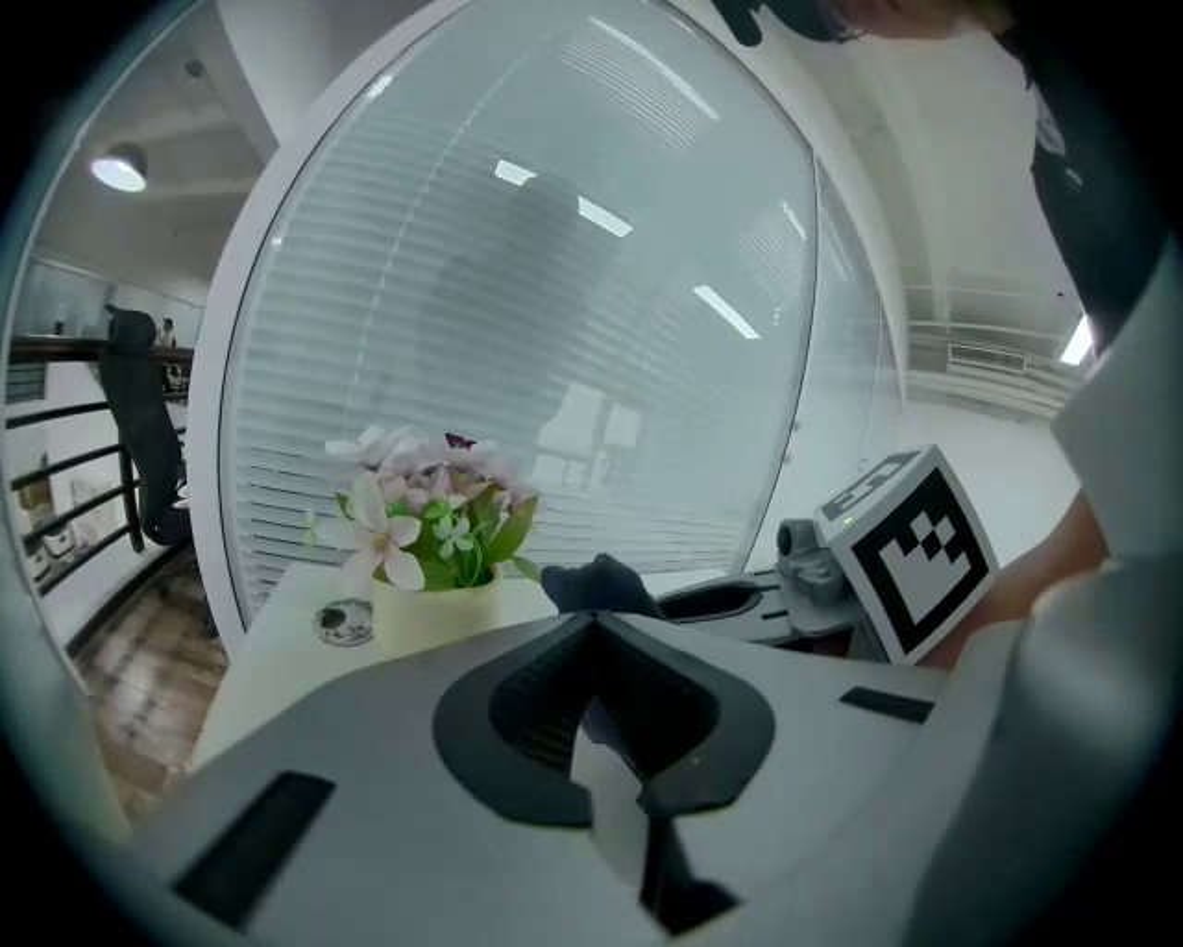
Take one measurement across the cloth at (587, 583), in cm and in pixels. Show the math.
Physical size ~ 5.7 cm
Edges: (540, 581), (645, 587)
Size in the image = sqrt((645 - 540)**2 + (587 - 581)**2) = 105 px
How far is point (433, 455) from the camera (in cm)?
20.6
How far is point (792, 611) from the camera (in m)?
0.094
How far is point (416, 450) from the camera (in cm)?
19.9
